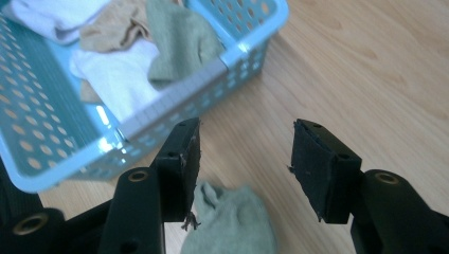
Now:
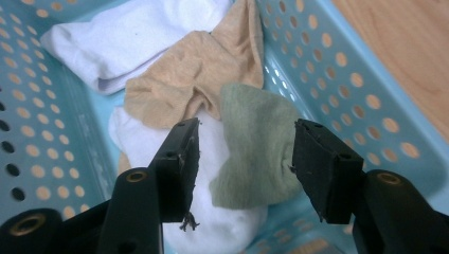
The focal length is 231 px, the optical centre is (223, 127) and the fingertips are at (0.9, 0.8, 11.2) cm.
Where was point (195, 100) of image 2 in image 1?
[133, 28]
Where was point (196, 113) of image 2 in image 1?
[135, 39]
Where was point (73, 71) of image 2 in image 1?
[34, 30]
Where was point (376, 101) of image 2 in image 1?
out of view
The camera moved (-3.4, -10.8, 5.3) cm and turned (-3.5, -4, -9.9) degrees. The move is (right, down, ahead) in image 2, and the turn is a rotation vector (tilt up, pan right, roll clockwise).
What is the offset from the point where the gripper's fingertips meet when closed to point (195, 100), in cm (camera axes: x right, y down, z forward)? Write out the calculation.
In image 1: (133, 28)
Lens distortion: small
With the camera's turn undone = (133, 28) rotated by (3.5, 4, 9.9) degrees = (168, 0)
Parallax in y = 0 - 100 = -100 px
Pixels from centre = 0 - 127 = -127 px
Depth = (focal length * move down - pixels from centre * move ahead) / parallax = (231 * (-10.8) - (-127) * 5.3) / (-100) = (-2494.8 - (-673.1)) / (-100) = -1821.7 / (-100) = 18.2 cm
Right of the camera = (x - centre x) * depth / focal length = (195 - 223) * 18.2 / 231 = -2.2 cm
Down from the camera = (y - centre y) * depth / focal length = (100 - 127) * 18.2 / 231 = -2.1 cm
Offset = (right, down, depth) - fingertips = (-2.2, -2.1, 18.2) - (0.9, 0.8, 11.2) = (-3.1, -2.9, 7.0) cm
Between the fingers? no
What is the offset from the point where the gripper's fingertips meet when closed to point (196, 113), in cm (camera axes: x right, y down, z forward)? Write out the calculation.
In image 1: (135, 39)
Lens distortion: small
With the camera's turn undone = (135, 39) rotated by (3.5, 4, 9.9) degrees = (168, 12)
Parallax in y = 12 - 113 = -101 px
Pixels from centre = 12 - 127 = -115 px
Depth = (focal length * move down - pixels from centre * move ahead) / parallax = (231 * (-10.8) - (-115) * 5.3) / (-101) = (-2494.8 - (-609.5)) / (-101) = -1885.3 / (-101) = 18.7 cm
Right of the camera = (x - centre x) * depth / focal length = (196 - 223) * 18.7 / 231 = -2.2 cm
Down from the camera = (y - centre y) * depth / focal length = (113 - 127) * 18.7 / 231 = -1.1 cm
Offset = (right, down, depth) - fingertips = (-2.2, -1.1, 18.7) - (0.9, 0.8, 11.2) = (-3.1, -1.9, 7.5) cm
Between the fingers? no
